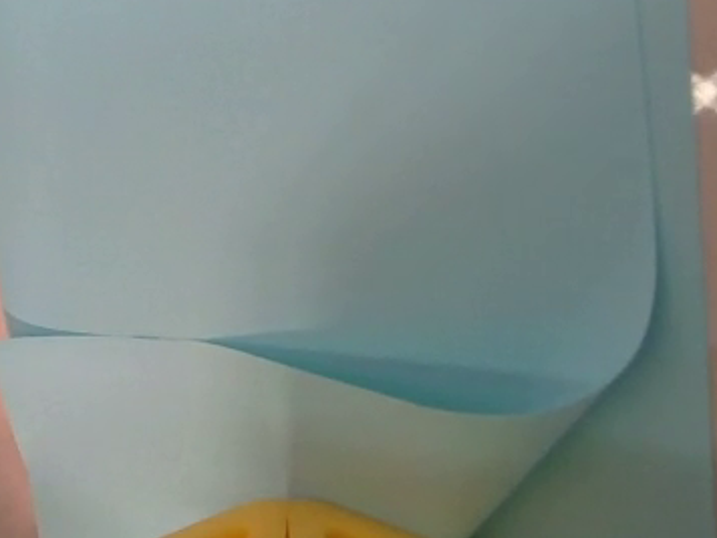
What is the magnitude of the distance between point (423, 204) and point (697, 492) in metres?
0.034

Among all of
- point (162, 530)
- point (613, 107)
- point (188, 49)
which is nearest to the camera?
point (613, 107)

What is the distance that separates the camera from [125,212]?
9.9 cm

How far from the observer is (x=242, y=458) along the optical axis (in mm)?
96

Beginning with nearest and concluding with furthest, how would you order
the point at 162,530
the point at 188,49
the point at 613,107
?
1. the point at 613,107
2. the point at 188,49
3. the point at 162,530

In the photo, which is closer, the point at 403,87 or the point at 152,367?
the point at 403,87

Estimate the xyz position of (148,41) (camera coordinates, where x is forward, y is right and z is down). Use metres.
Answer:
(0.091, -0.025, -0.027)

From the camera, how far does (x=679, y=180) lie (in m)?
0.064

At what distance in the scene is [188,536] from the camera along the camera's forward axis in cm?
7.9

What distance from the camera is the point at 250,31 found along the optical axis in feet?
0.271

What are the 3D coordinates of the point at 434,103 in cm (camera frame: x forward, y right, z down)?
(7.4, 0.7, -1.5)

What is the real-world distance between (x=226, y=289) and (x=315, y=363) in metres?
0.014

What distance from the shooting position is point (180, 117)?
0.091 meters

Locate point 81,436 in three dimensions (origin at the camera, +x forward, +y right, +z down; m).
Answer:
(0.115, -0.041, 0.025)

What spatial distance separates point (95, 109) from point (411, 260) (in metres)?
0.048

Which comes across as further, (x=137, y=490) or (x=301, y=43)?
(x=137, y=490)

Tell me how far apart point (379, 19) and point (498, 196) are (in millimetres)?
20

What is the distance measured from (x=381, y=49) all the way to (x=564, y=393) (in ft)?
0.118

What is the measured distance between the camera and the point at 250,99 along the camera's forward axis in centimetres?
8.5

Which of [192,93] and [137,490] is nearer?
[192,93]

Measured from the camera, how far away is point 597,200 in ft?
0.223

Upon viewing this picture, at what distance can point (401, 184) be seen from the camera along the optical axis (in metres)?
0.077
